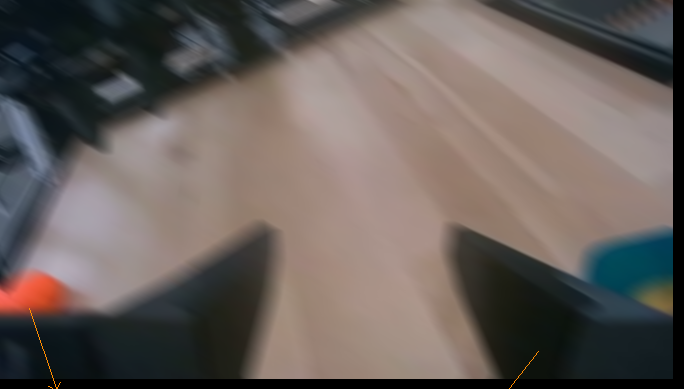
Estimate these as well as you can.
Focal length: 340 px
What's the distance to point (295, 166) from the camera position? I'd estimate 39.3 cm.
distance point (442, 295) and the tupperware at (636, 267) 11.1 cm or so.
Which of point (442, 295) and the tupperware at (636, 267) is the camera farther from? It would be point (442, 295).
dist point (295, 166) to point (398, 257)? Close to 17.1 cm.
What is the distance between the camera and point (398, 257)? Approximately 27.7 cm.
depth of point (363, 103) Approximately 43.4 cm.
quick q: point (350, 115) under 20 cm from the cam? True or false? False.
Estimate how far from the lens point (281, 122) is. It's roughly 45.9 cm from the lens.
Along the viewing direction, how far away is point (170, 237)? Looks like 37.3 cm.
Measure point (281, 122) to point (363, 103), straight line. Straight line: 11.2 cm.
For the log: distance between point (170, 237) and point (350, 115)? Somewhere around 25.2 cm.
